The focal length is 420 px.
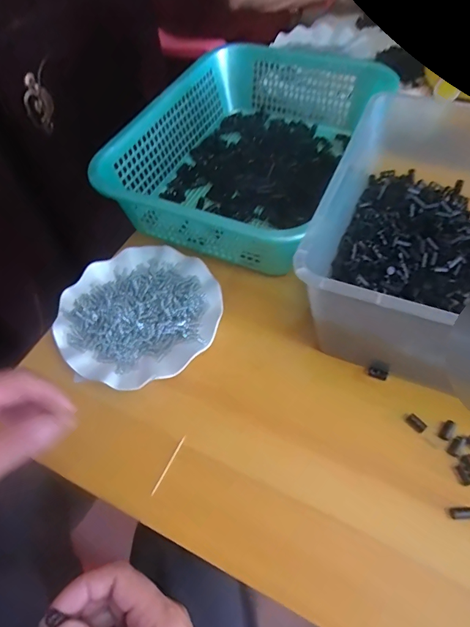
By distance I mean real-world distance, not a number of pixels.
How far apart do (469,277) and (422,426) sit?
0.637ft

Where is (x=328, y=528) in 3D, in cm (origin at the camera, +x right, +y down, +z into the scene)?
(8.1, 18.5, 36.5)

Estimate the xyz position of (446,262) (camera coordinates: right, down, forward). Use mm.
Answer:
(242, -59, 487)

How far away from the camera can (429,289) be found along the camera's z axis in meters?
0.47

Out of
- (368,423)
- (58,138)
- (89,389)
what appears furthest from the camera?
(58,138)

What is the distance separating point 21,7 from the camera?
1.939 ft

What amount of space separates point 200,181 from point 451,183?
1.097ft

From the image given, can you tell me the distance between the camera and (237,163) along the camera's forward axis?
2.087ft

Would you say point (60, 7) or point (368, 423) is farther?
point (60, 7)

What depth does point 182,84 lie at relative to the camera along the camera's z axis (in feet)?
2.02

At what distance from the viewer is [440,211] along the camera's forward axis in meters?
0.51

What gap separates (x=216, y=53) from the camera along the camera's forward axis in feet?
2.17

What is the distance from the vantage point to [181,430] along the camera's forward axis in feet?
1.35

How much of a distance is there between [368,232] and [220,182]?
0.782 ft

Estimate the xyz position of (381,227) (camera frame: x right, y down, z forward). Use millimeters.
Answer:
(168, -99, 488)

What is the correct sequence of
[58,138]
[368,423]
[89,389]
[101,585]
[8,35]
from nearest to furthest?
[101,585], [368,423], [89,389], [8,35], [58,138]

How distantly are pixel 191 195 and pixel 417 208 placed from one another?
0.981ft

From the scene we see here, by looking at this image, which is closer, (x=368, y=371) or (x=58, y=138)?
(x=368, y=371)

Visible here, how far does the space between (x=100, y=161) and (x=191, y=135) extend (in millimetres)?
196

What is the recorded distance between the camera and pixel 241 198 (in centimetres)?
59.5

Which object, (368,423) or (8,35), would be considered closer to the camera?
(368,423)

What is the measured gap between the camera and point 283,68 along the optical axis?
0.68 m

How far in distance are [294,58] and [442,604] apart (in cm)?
71.6
